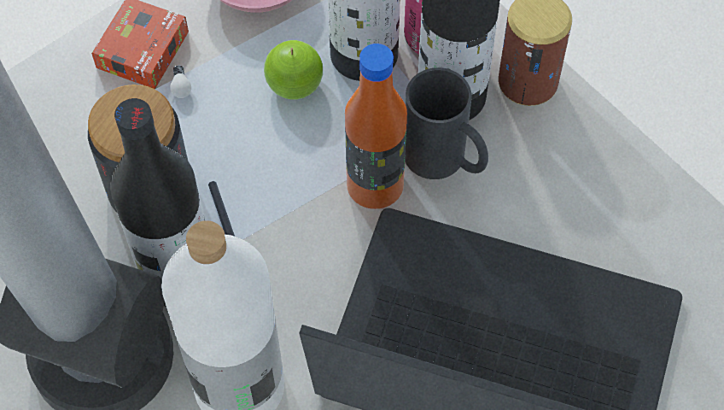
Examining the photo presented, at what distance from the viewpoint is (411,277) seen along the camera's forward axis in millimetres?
1343

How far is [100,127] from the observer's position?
1.284 m

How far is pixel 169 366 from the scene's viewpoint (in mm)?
1298

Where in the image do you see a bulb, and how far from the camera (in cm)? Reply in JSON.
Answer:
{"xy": [180, 83], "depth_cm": 144.3}

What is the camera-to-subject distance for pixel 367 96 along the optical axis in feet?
4.064

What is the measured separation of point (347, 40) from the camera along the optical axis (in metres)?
1.411

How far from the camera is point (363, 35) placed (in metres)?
1.396

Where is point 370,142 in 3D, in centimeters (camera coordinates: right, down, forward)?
(0.9, -6.0, 127.8)

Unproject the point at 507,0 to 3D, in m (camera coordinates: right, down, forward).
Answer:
(0.268, -0.377, 2.467)

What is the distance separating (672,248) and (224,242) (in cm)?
54.3

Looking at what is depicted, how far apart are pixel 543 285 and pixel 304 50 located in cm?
35.4

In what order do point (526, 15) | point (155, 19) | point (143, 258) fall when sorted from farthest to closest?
point (155, 19)
point (526, 15)
point (143, 258)

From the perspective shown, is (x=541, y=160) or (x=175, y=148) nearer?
(x=175, y=148)

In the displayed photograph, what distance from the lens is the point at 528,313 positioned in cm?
132.4

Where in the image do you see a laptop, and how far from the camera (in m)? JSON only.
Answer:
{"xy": [490, 328], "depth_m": 1.315}

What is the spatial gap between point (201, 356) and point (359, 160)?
285 mm

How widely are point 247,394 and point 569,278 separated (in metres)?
0.352

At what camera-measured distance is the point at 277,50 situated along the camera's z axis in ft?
4.671

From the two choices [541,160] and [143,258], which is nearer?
[143,258]
